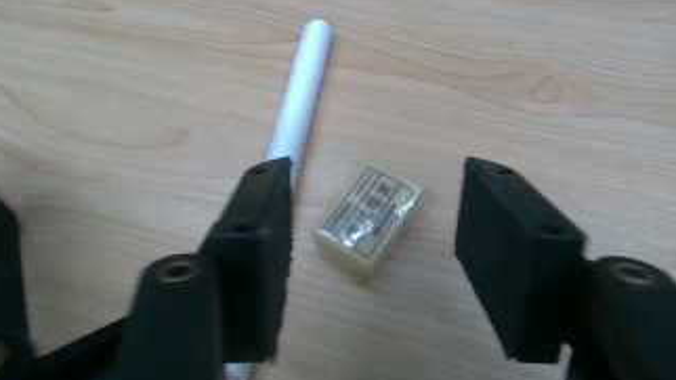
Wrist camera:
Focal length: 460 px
Prompt: Guess the length of the printed wrapper. Give it in inches.
Response: I'd say 1.3 in.

Prompt: What would you say the width of the printed wrapper is (inches)?
Response: Roughly 0.9 in.

Prompt: distance camera the printed wrapper
Give it in inches.
Response: 5.6 in, roughly.

Prompt: What is the distance between the camera and the white plastic pen (inches)?
Response: Roughly 6.7 in from the viewpoint.

